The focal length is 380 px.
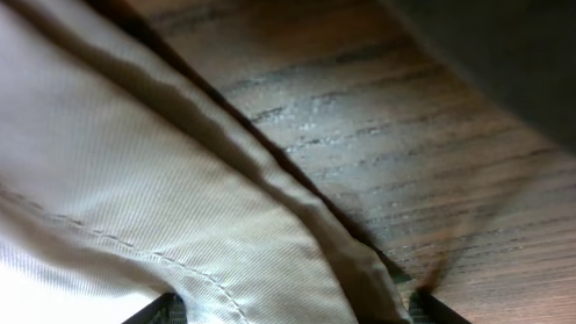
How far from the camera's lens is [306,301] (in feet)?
0.267

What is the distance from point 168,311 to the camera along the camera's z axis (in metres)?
0.084

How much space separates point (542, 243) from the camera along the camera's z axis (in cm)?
7.5

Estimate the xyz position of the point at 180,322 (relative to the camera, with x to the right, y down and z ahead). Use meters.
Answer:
(-0.026, 0.039, 0.091)

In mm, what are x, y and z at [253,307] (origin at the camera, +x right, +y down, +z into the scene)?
(-8, 33, 84)

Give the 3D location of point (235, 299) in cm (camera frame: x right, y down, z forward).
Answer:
(-1.2, 3.0, 8.2)

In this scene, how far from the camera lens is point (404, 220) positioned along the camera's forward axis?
0.068 m

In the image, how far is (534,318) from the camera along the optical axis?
107mm

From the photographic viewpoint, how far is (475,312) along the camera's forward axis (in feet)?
0.344

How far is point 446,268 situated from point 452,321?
1.4 centimetres

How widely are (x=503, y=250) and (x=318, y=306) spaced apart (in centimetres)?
4.1

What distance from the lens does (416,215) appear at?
0.067 m

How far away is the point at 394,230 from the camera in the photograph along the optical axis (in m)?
0.071

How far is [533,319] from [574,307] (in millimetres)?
12

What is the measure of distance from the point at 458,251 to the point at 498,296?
0.031 metres

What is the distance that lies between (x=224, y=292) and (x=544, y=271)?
73 mm

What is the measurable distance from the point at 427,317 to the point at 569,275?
37mm

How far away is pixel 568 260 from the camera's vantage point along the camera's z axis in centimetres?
8.0
